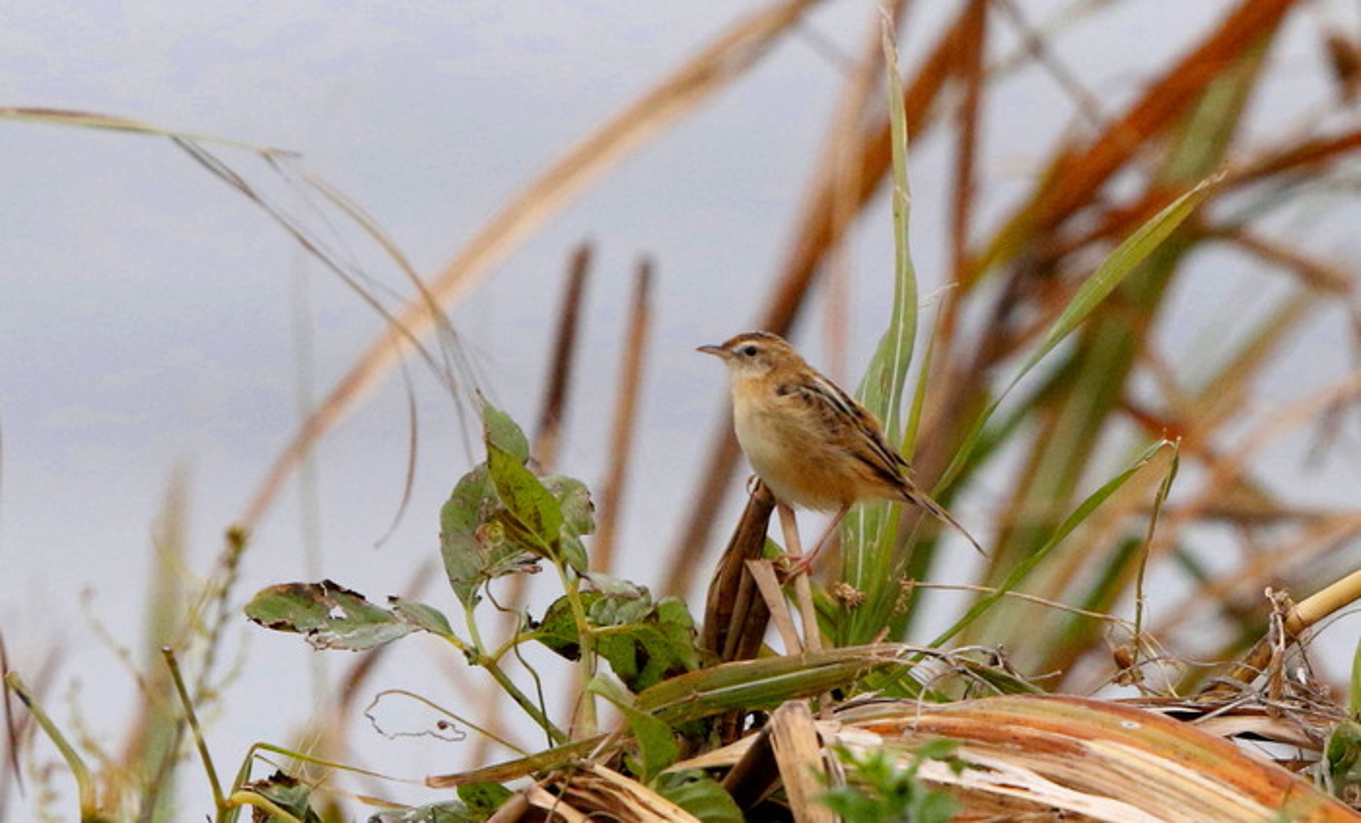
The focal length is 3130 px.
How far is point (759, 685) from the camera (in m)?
0.801
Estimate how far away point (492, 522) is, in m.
0.842
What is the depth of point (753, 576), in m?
0.835
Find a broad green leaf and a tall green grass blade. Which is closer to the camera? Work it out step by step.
Broad green leaf: at (765, 681), depth ≈ 80.1 cm
Tall green grass blade: at (889, 358), depth ≈ 91.0 cm
Comparison: 80.1 < 91.0
Closer: broad green leaf
